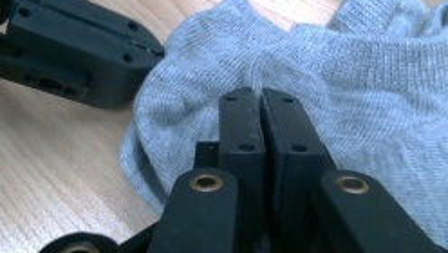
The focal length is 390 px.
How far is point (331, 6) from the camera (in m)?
0.14
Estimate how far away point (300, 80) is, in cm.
9.4
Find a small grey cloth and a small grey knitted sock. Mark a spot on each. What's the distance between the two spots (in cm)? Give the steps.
Small grey cloth: at (369, 67), depth ≈ 9.1 cm
Small grey knitted sock: at (214, 42), depth ≈ 10.4 cm
Gap in the image plane ≈ 3.7 cm
Depth gap = 10.4 − 9.1 = 1.3 cm
Total distance = √(gap in the image plane² + depth gap²) = √(3.7² + 1.3²) = 3.9 cm
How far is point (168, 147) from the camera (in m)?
0.09
